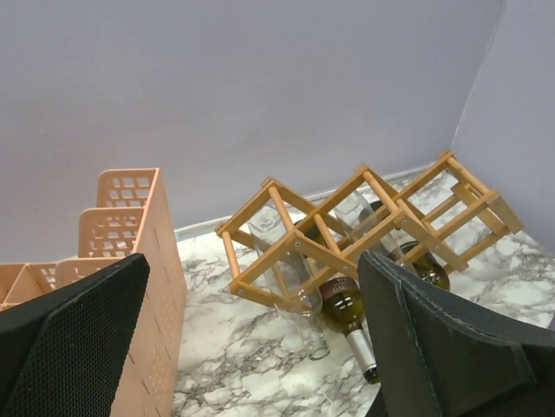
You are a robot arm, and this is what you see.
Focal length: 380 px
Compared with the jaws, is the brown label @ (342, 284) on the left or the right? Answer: right
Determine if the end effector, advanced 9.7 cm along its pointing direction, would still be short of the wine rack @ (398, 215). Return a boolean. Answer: true
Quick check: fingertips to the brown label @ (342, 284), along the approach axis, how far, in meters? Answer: approximately 0.199 m
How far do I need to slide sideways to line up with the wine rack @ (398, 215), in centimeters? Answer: 18.0 cm to the right
